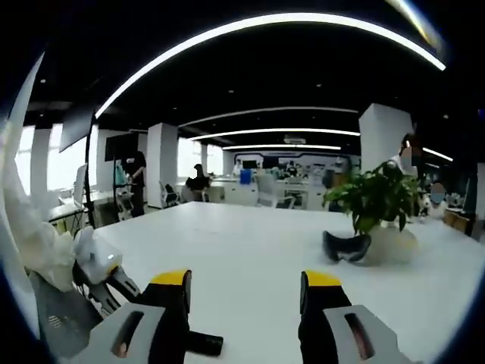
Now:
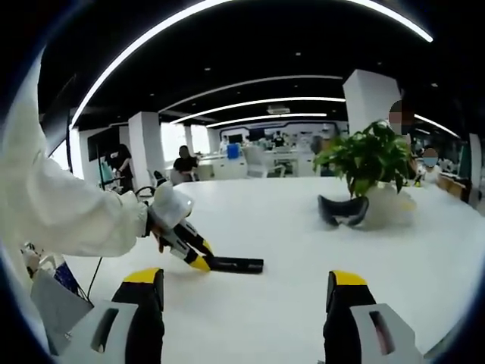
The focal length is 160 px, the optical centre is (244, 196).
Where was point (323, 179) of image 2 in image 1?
[330, 214]
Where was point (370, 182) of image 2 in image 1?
[375, 221]
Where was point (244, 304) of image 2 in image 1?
[240, 324]
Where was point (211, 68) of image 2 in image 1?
[234, 91]
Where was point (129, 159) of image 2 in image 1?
[143, 168]
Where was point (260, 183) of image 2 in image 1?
[269, 212]
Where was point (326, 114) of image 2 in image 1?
[340, 148]
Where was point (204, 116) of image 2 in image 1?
[222, 137]
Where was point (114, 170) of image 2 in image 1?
[127, 175]
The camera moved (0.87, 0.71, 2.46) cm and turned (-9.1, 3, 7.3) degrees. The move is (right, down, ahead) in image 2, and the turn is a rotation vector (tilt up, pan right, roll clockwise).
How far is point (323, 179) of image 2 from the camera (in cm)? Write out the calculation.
In image 1: (330, 214)
Lens distortion: too large to triangulate
Estimated depth ≈ 95.6 cm
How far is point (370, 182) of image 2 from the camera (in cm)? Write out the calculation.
In image 1: (375, 221)
Lens distortion: too large to triangulate
Estimated depth ≈ 35.0 cm
